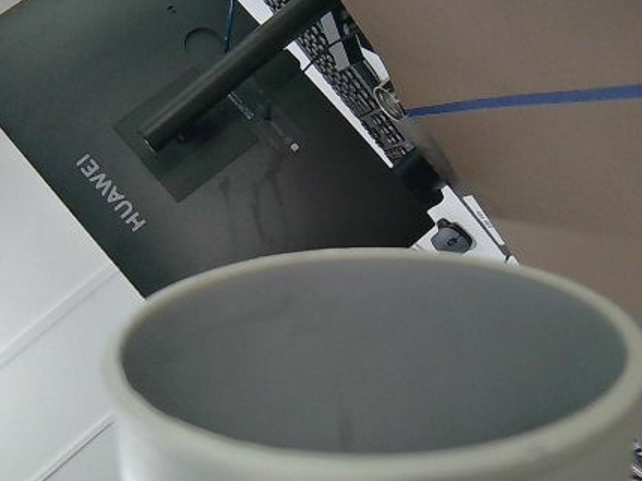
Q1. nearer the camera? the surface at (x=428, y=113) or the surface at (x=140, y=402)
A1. surface at (x=140, y=402)

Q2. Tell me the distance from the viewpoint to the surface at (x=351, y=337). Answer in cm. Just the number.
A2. 14.8

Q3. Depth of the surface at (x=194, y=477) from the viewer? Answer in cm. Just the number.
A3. 8.4

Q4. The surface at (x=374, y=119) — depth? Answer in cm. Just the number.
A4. 108.6

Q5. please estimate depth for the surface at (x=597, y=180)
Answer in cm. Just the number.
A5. 54.9

